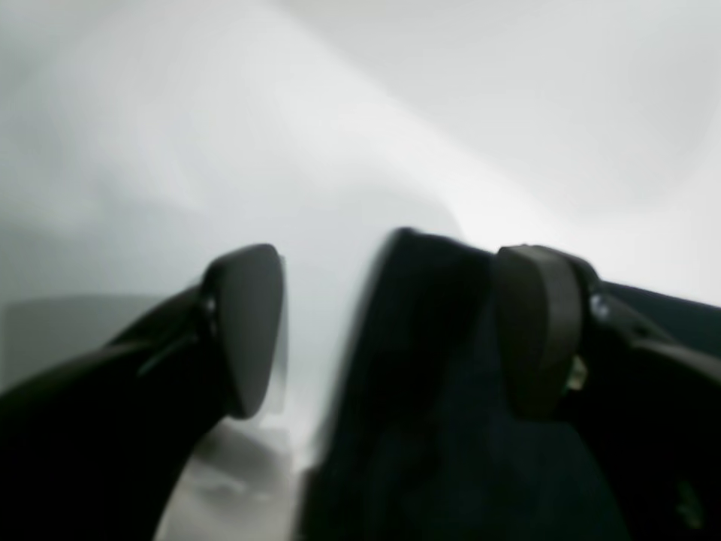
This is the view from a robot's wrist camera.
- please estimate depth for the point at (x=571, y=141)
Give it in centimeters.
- 14.4 centimeters
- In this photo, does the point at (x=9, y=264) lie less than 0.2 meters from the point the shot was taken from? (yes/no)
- yes
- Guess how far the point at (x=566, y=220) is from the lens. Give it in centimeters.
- 14.1 centimeters
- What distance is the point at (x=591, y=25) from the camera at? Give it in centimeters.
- 14.8 centimeters
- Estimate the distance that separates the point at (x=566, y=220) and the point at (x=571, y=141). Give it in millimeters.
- 30 millimeters
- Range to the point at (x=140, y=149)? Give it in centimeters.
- 14.0 centimeters
